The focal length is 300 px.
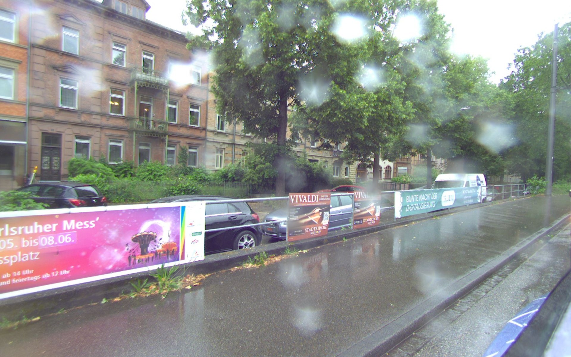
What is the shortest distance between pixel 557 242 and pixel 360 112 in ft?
22.5

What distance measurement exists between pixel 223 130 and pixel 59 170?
13387mm

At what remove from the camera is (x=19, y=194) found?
28.4 feet

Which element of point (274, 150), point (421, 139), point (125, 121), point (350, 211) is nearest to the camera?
point (350, 211)

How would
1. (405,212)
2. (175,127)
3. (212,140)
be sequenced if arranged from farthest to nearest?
(212,140) → (175,127) → (405,212)

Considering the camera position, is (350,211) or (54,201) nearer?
(350,211)

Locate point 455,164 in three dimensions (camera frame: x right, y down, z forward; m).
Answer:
(22.60, -1.39, 38.33)

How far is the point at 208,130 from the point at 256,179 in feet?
27.3

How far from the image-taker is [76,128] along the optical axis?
20663 millimetres

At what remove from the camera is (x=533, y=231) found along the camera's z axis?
24.4 ft

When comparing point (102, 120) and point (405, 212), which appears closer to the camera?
point (405, 212)

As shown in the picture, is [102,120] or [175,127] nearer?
[102,120]

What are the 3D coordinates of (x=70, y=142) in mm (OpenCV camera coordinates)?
(-14646, -2164, 20485)

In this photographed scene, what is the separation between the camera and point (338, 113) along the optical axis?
1181 cm

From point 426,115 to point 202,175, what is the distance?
17484mm

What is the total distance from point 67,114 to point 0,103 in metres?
3.40

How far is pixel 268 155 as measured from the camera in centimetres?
1549

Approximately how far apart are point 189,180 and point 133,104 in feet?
23.8

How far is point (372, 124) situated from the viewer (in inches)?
573

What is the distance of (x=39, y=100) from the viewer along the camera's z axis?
19.3 m

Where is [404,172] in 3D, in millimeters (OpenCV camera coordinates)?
(21809, -481, 52649)

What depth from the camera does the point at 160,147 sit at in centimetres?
2471

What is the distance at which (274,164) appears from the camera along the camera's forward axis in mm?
15974
